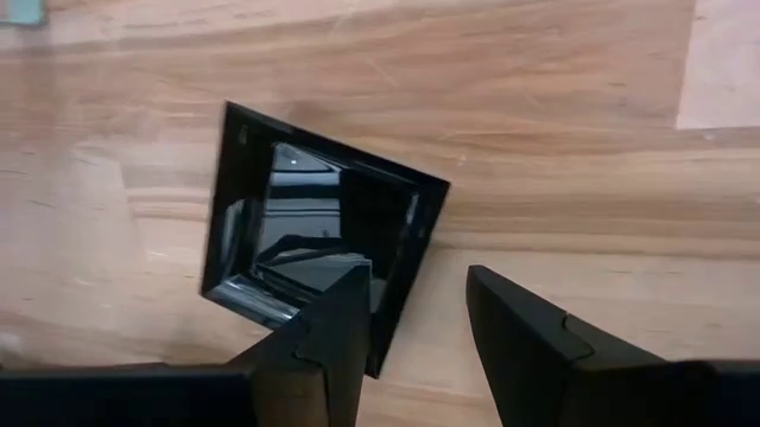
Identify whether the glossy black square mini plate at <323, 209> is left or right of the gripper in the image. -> Left
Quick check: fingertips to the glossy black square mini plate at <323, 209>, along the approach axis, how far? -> 0.6 in
